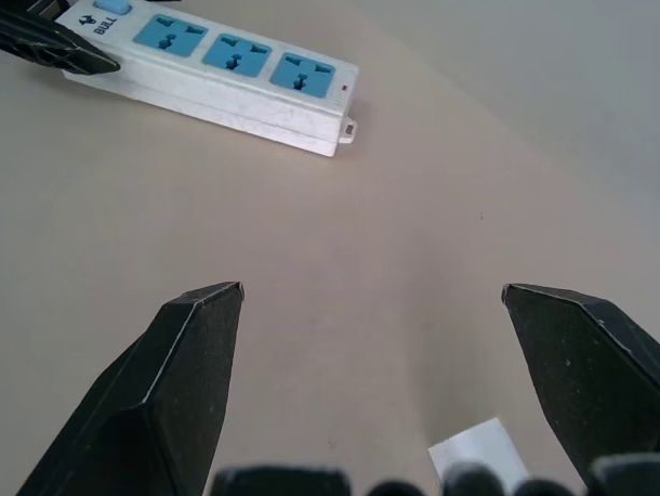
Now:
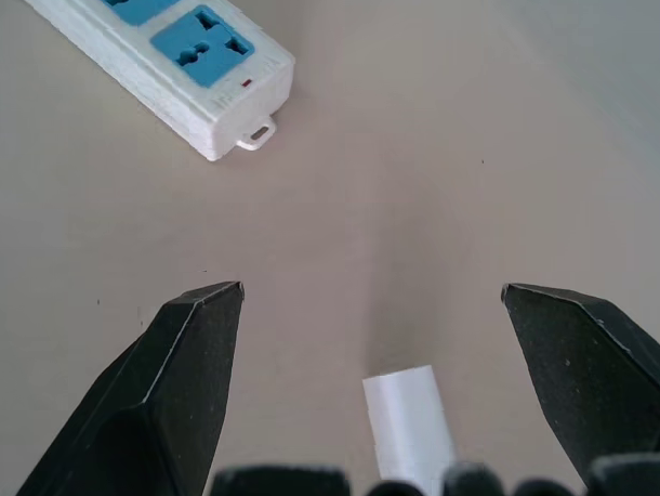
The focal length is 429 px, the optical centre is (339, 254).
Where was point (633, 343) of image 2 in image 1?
on the gripper
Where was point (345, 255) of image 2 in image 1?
[392, 325]
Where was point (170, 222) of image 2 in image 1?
hidden
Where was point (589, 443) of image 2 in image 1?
on the gripper
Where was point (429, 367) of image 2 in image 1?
[496, 421]
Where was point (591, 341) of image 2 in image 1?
on the gripper
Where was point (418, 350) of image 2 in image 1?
[481, 406]
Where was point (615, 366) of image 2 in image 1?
on the gripper
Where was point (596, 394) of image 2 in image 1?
on the gripper
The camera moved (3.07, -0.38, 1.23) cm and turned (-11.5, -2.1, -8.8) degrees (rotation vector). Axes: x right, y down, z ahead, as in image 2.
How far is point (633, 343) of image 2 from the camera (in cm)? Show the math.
Same point in image 1: it moves with the camera, so can't triangulate
Depth ≈ 6.5 cm
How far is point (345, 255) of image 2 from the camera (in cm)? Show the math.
Same point in image 1: (392, 325)
Lens distortion: small
Without the rotation = (392, 325) rotated by (11.5, 2.1, 8.8) degrees = (402, 247)
Disparity in x = 402 - 345 = 57 px
Pixels from centre = 402 - 339 = 63 px
Depth = (focal length * move right - pixels from centre * move ahead) / disparity = (429 * 3.07 - 63 * 1.23) / 57 = (1317.03 - 77.49) / 57 = 1239.54 / 57 = 21.7 cm
